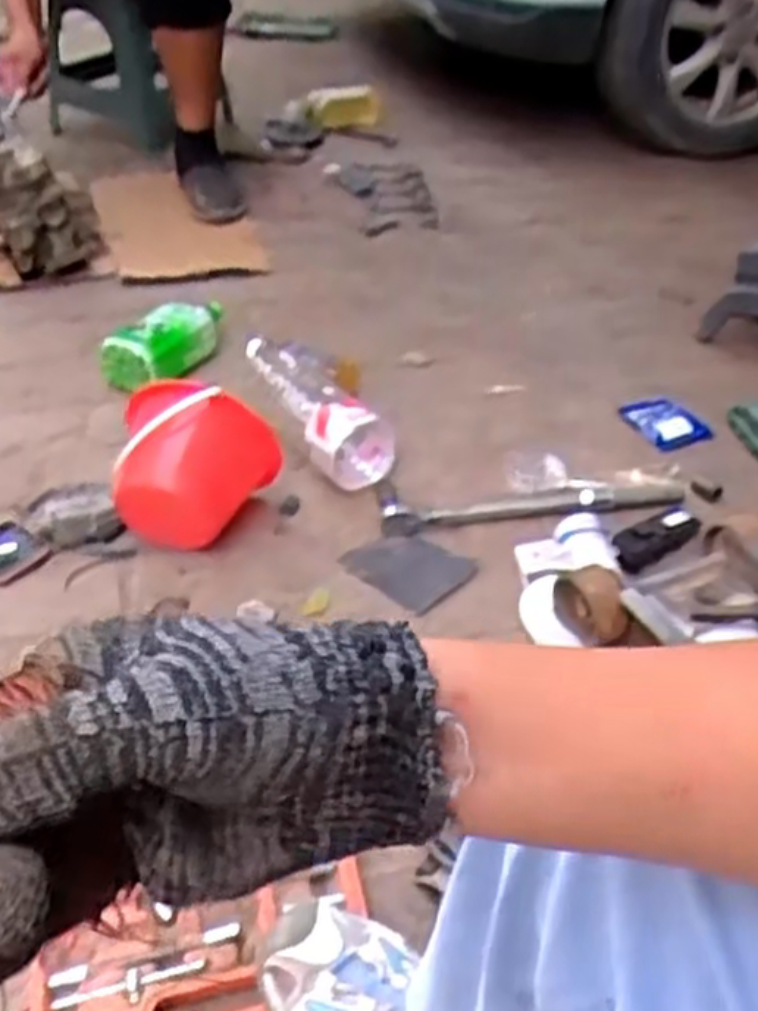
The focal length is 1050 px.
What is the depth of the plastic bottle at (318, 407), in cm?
143.9
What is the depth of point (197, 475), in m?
1.14
